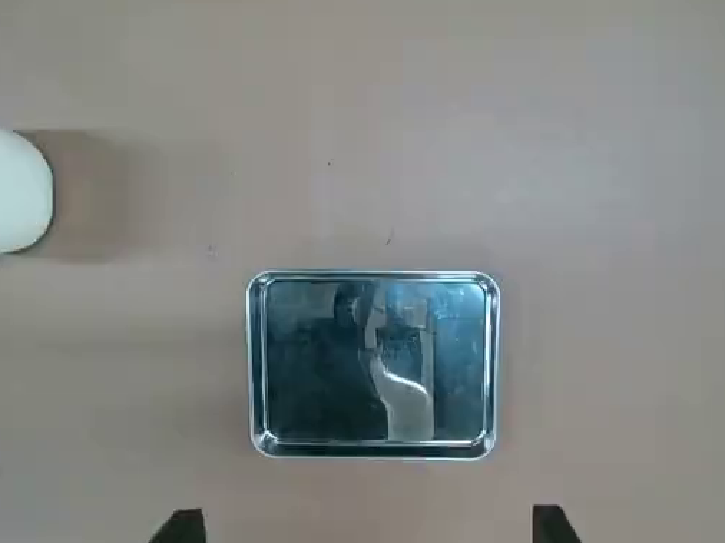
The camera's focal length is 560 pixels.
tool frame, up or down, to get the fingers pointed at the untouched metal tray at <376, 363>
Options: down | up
down
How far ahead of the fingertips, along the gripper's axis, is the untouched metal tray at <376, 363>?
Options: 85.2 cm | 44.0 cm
44.0 cm
